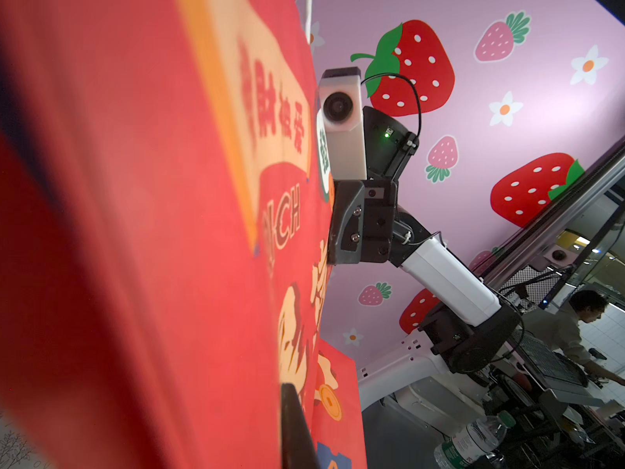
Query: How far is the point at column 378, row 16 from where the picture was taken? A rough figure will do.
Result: 56 cm.
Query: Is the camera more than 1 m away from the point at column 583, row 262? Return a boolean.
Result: False
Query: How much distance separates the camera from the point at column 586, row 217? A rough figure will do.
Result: 63 cm.
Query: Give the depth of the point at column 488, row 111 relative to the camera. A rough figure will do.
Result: 59 cm.
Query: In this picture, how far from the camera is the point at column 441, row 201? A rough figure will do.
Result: 65 cm.
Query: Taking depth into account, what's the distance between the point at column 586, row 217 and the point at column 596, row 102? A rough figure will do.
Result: 22 cm.
